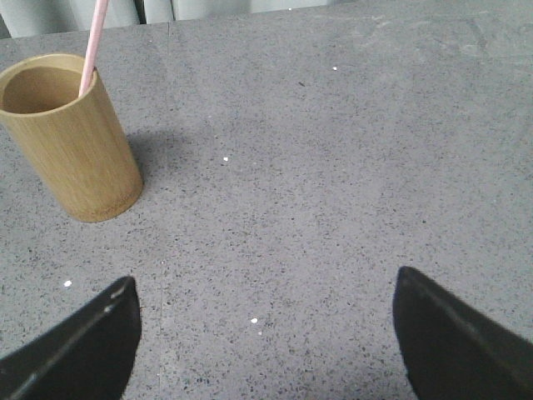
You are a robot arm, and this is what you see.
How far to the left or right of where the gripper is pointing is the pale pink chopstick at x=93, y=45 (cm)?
Left: 13.1 cm.
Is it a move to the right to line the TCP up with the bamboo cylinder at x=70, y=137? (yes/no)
No.
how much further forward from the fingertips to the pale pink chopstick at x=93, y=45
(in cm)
22.5 cm.
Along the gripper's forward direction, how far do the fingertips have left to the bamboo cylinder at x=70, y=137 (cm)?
20.1 cm.
